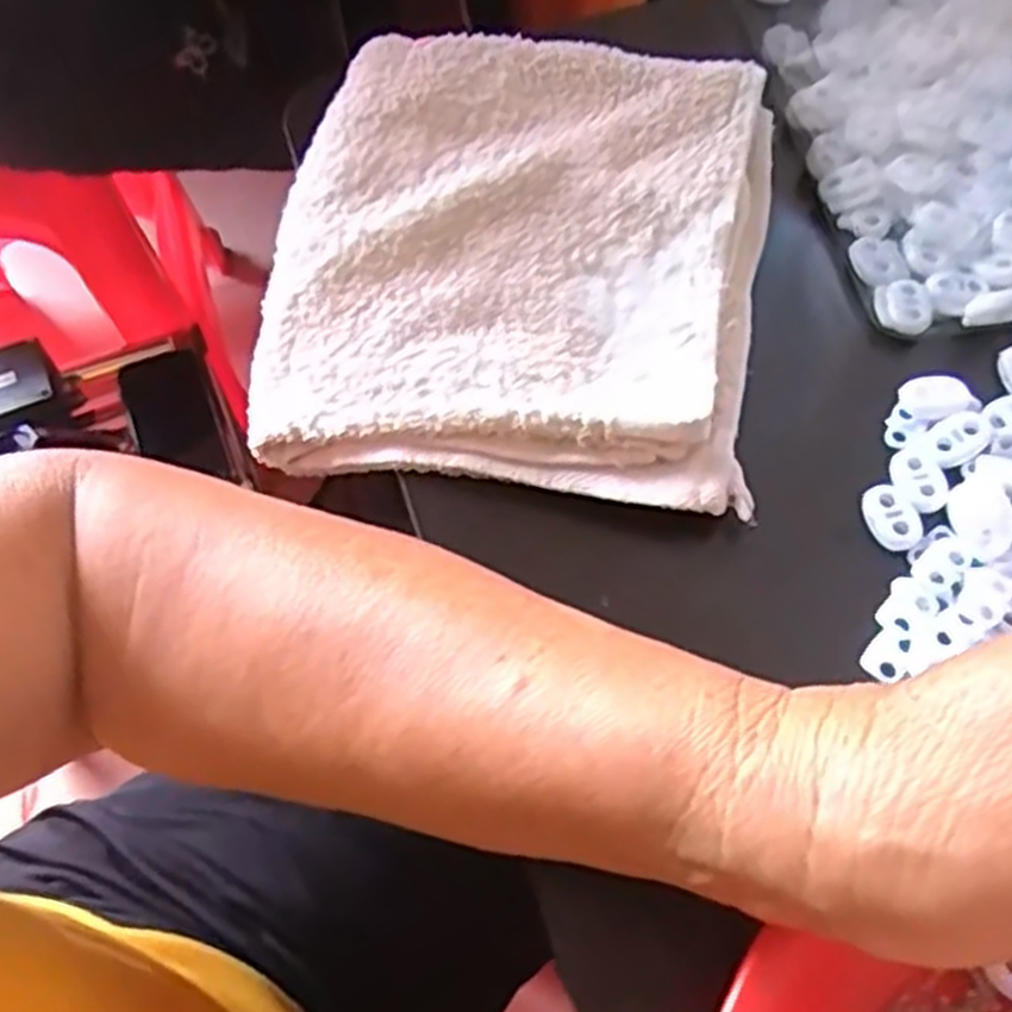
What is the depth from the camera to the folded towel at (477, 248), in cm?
35.0
